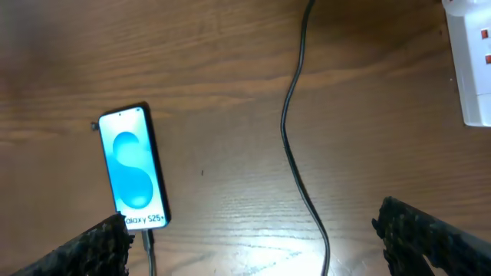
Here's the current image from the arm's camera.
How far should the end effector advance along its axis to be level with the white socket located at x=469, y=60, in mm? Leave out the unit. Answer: 157
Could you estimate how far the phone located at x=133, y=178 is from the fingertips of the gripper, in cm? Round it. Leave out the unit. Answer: 26
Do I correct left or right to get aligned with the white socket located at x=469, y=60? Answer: right
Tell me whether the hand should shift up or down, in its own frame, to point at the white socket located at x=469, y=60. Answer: up
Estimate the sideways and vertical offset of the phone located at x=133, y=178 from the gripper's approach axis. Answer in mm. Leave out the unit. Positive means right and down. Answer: -143, 109
